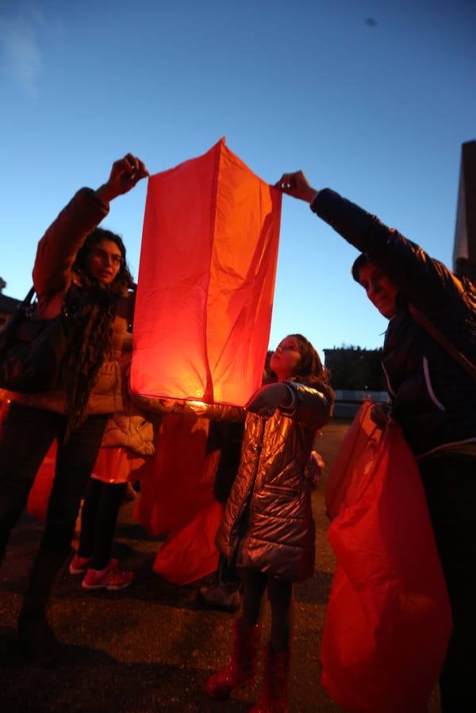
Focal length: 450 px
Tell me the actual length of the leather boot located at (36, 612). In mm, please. 366mm, roughly.
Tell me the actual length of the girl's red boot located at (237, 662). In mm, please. 255mm, roughly.
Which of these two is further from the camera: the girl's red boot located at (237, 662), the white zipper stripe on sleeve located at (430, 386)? The girl's red boot is deeper.
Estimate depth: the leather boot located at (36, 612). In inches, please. I'd say 56.4in.
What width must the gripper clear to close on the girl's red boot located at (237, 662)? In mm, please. Looks like 85mm.
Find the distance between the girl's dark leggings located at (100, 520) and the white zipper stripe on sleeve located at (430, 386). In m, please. Straight line: 1.435m.
